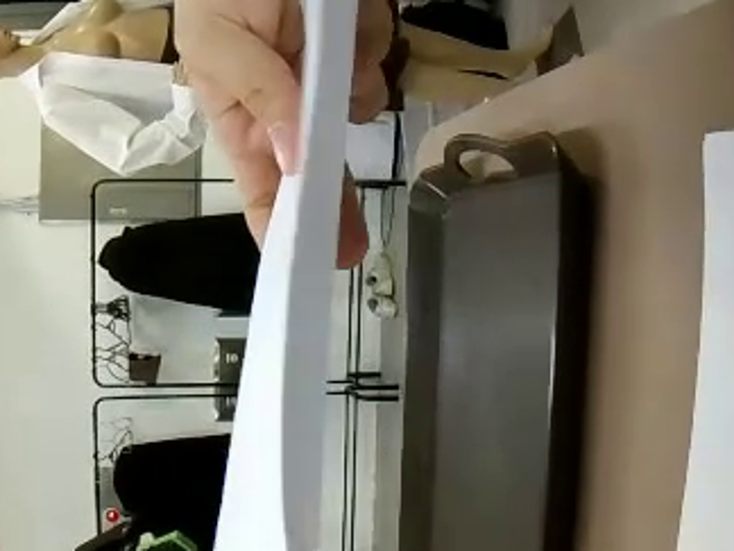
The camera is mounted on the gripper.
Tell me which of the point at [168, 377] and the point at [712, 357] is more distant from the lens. the point at [168, 377]
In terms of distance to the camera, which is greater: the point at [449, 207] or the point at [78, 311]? the point at [78, 311]
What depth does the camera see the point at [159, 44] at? roughly 1.99 m
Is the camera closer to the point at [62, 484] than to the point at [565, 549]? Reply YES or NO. NO
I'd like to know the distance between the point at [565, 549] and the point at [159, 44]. roughly 1.82 m
